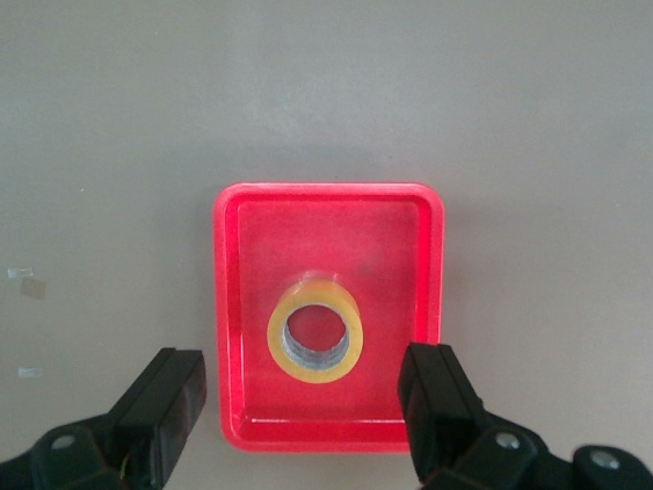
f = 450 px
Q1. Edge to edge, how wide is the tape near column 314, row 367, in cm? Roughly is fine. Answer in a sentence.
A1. That'd be about 11 centimetres.

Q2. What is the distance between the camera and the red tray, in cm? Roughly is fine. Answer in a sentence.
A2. The camera is 55 centimetres from the red tray.

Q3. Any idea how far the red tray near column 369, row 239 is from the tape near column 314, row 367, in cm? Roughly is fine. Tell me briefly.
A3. Close to 16 centimetres.

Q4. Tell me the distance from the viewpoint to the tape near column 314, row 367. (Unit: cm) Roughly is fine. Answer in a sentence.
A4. It's 53 centimetres away.

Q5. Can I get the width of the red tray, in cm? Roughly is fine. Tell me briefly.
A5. Looks like 26 centimetres.

